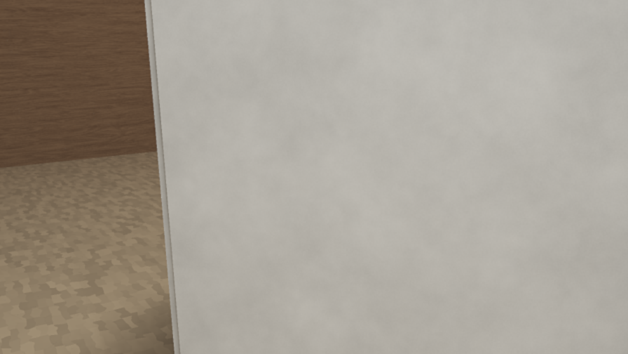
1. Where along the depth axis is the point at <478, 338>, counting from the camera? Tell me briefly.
Close to 47.7 centimeters.
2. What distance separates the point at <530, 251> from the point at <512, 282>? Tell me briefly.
My estimate is 2.6 centimeters.
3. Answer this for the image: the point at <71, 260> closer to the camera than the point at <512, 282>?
No
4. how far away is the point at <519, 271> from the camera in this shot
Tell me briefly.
About 46.0 centimeters.
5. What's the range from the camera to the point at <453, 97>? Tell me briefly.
It's about 45.1 centimeters away.
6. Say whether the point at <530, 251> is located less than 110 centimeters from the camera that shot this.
Yes
